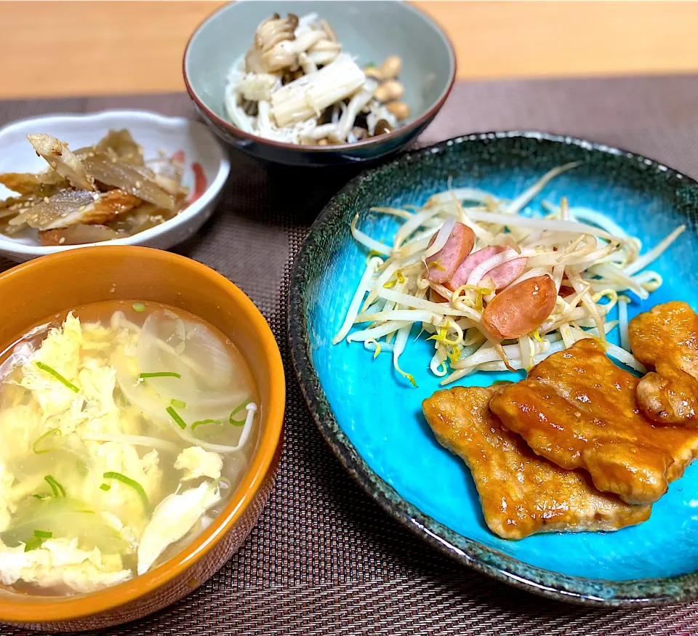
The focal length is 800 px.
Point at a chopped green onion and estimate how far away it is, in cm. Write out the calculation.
Position in the image: (57, 376)
Edges: (37, 361), (79, 392)
Apparent size = √((79 - 37)² + (392 - 361)²) = 52 px
Physical size ≈ 1.9 cm
Depth = focal length × physical size / apparent size = 800 × 1.9 / 52 = 29.2 cm
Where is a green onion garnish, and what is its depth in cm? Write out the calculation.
Position in the image: (129, 483)
Edges: (105, 472), (149, 503)
Apparent size = √((149 - 105)² + (503 - 472)²) = 54 px
Physical size ≈ 1.8 cm
Depth = focal length × physical size / apparent size = 800 × 1.8 / 54 = 26.7 cm
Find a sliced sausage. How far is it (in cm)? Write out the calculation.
Position in the image: (520, 308)
Edges: (487, 330), (554, 285)
Apparent size = √((554 - 487)² + (330 - 285)²) = 81 px
Physical size ≈ 3.4 cm
Depth = focal length × physical size / apparent size = 800 × 3.4 / 81 = 33.6 cm
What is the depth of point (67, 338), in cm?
30.0
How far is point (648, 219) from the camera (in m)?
0.389
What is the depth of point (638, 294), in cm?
37.1
